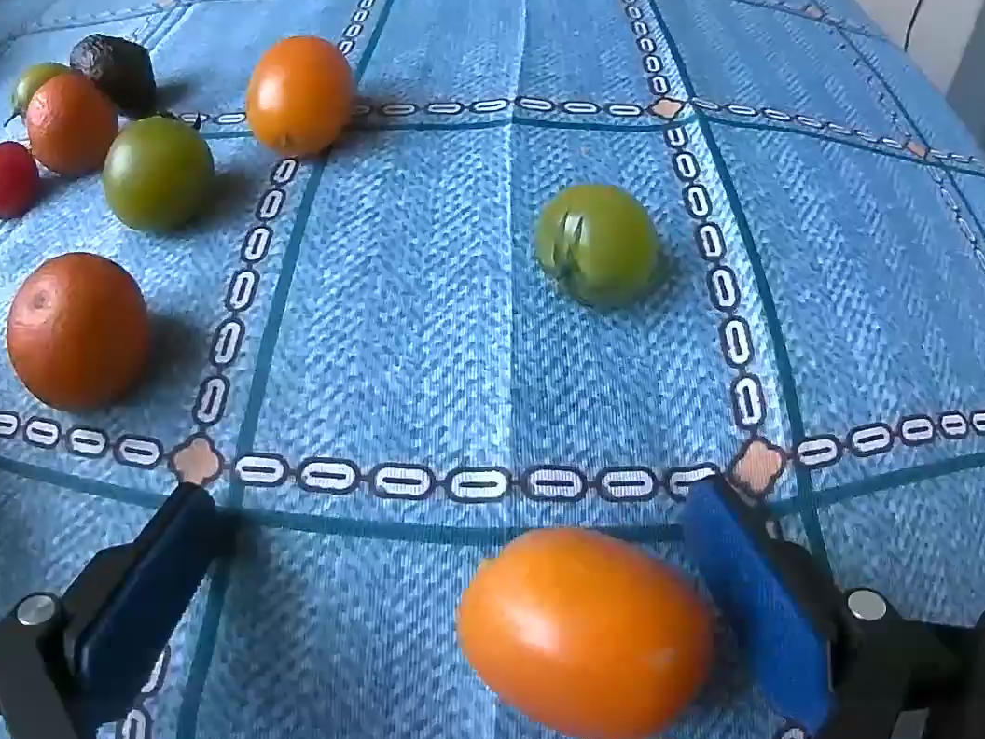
Tell me the distance from the viewpoint to the orange tomato near (586, 634). A rough figure will do.
Measured from the camera, the orange tomato near (586, 634) is 7 centimeters away.
Could you tell me the width of the green tomato near (595, 244)? A rough figure will do.
The span of the green tomato near (595, 244) from edge to edge is 3 centimeters.
